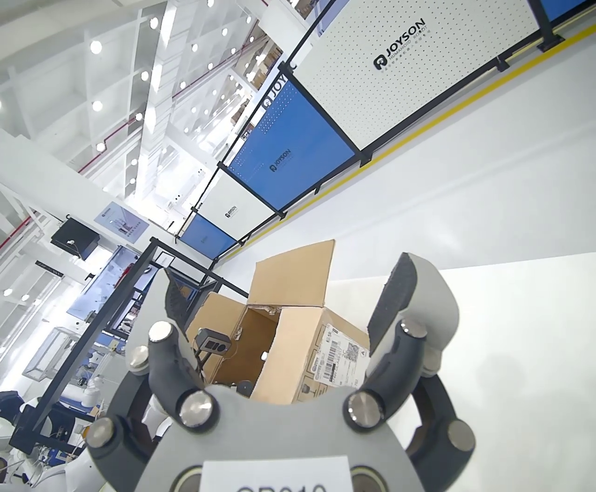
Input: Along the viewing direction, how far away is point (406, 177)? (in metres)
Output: About 1.643 m
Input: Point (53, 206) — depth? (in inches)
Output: About 119.5 in
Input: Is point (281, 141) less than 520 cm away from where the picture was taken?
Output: Yes
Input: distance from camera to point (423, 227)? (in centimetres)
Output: About 126.6 cm
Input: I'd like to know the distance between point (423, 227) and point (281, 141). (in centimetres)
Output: About 172.5 cm
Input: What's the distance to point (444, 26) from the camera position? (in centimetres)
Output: About 134.8 cm
